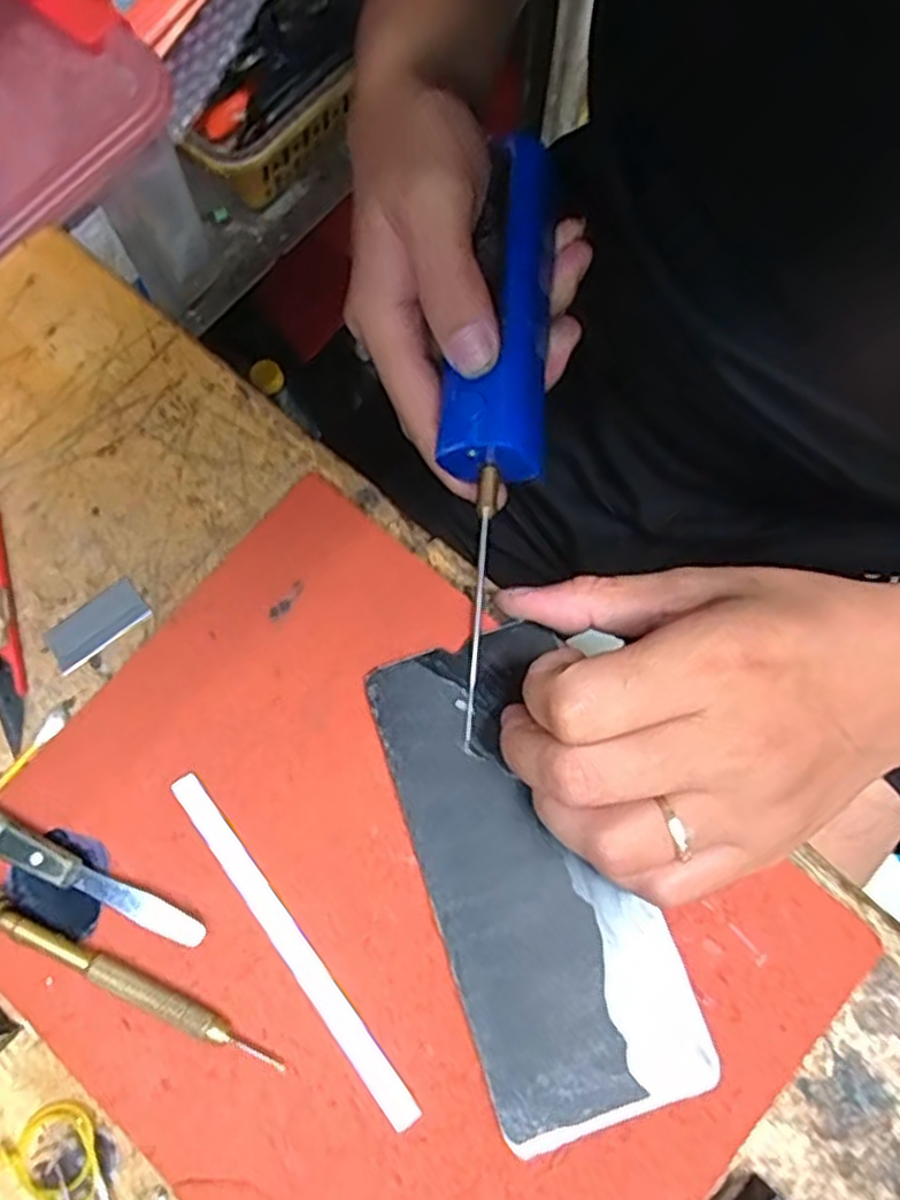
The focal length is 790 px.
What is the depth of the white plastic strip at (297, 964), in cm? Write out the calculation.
Edge pixels: (181, 777), (411, 1125)
Physical size ~ 13.8 cm
Size in pixels = sqrt((411 - 181)**2 + (1125 - 777)**2) = 417 px
Distance from the camera = focal length * physical size / size in pixels = 790 * 13.8 / 417 = 26.1 cm
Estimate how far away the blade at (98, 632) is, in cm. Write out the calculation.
Edge pixels: (52, 657), (140, 594)
Physical size ~ 4.1 cm
Size in pixels = sqrt((140 - 52)**2 + (657 - 594)**2) = 108 px
Distance from the camera = focal length * physical size / size in pixels = 790 * 4.1 / 108 = 30.0 cm
